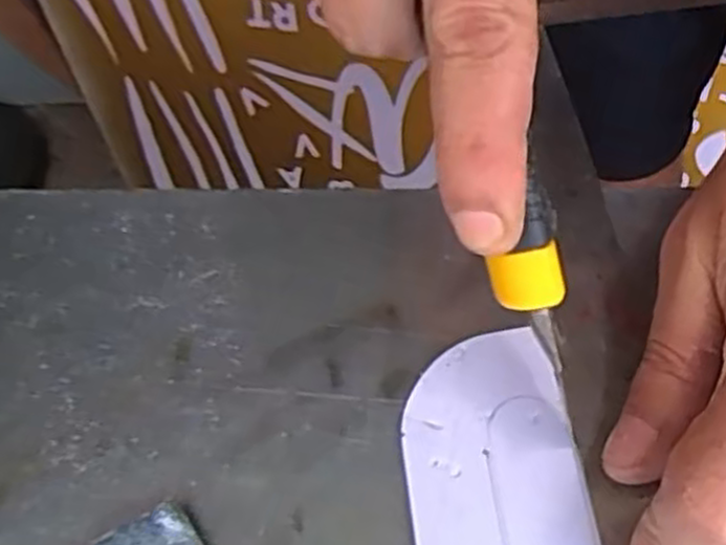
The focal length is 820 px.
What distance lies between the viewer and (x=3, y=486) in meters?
0.23

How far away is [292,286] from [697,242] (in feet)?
0.37

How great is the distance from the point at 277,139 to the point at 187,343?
0.81 m

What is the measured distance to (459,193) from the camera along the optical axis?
169 millimetres

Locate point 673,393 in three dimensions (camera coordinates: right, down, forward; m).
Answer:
(0.071, 0.028, 0.176)

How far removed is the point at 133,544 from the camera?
20.8 centimetres

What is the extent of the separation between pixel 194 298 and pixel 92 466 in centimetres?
5.2

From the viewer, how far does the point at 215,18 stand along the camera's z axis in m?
0.94

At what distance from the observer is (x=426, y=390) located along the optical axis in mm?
210

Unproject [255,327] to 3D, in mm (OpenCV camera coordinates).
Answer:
(-28, 16, 237)

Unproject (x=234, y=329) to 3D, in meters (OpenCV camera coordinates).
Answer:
(-0.034, 0.016, 0.238)

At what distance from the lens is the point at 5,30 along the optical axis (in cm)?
120.1

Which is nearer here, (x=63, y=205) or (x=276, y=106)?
(x=63, y=205)

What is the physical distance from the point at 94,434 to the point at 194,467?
30mm

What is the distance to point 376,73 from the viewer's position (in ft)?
3.14

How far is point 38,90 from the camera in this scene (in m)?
1.70

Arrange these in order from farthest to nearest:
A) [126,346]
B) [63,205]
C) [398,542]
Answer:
[63,205] > [126,346] > [398,542]

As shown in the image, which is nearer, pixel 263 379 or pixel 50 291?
pixel 263 379

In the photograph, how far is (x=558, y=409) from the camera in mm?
198

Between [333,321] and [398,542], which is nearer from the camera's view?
[398,542]

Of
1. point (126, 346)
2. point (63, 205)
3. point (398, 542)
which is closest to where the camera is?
point (398, 542)

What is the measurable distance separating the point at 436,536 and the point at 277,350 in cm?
7.0

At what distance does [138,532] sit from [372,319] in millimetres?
78
